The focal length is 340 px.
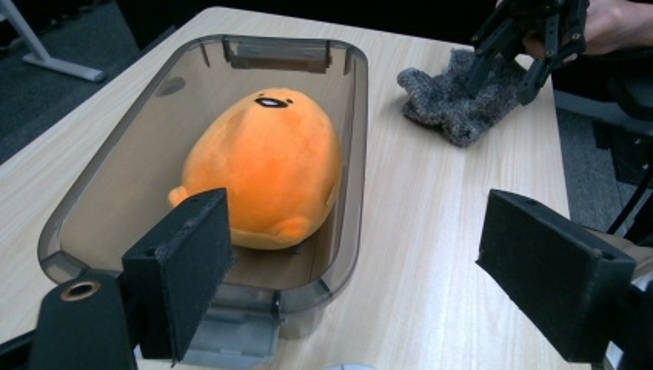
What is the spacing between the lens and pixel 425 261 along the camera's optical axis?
30.2cm

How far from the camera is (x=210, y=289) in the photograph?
8.4cm

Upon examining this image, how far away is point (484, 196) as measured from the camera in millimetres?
347

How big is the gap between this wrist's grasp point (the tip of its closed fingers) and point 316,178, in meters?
0.142

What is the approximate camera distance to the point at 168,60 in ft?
0.901

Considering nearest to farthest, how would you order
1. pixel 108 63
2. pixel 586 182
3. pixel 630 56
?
pixel 630 56 → pixel 586 182 → pixel 108 63

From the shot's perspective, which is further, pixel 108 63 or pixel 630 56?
pixel 108 63

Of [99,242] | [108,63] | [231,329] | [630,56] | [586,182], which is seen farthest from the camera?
[108,63]

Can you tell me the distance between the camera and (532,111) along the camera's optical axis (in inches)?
17.02

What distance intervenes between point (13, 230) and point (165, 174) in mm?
190

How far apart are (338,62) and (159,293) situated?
270mm

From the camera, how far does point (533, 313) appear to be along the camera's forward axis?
0.261 ft

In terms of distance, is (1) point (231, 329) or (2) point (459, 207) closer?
(1) point (231, 329)

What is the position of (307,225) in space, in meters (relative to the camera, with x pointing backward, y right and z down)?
(-0.247, -0.014, 0.030)

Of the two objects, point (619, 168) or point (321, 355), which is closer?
point (321, 355)

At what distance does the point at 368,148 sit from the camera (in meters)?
0.390

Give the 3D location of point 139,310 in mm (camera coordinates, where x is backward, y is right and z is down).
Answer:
(-63, -36, 24)

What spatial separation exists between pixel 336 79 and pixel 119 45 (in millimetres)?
2069

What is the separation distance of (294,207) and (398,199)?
0.463 feet

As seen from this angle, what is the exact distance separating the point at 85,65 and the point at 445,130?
2.021 m

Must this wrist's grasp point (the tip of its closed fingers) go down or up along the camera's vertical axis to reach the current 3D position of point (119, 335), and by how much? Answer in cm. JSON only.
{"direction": "down", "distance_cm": 2.0}

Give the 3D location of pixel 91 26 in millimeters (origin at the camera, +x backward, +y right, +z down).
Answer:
(-2010, -1425, -959)

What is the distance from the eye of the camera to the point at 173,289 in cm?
6.6

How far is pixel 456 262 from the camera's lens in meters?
0.300

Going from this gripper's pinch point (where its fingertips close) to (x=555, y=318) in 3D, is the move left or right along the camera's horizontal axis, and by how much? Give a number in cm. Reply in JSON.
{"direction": "right", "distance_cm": 4.1}

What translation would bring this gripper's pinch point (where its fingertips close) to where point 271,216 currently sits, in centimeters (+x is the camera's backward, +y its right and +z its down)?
(-12.5, -4.8, 2.0)

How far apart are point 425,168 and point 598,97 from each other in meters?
1.208
